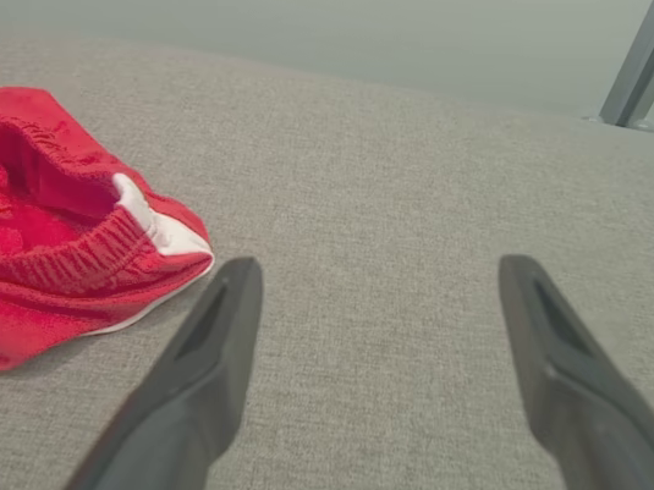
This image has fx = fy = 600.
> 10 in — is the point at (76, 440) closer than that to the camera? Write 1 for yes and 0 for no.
1
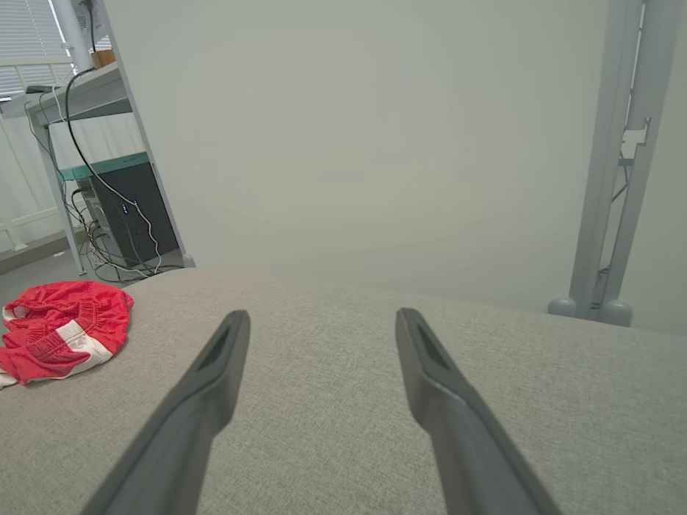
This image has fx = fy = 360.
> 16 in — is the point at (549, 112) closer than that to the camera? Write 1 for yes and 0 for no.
0
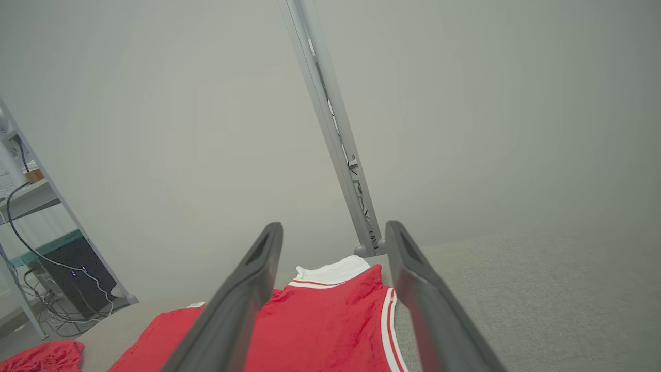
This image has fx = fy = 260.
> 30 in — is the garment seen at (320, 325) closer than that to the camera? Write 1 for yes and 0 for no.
1
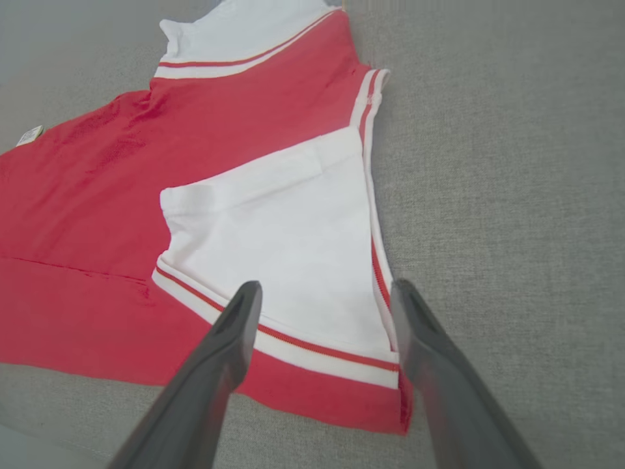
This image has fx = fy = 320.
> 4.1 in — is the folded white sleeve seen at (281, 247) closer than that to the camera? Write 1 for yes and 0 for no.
0
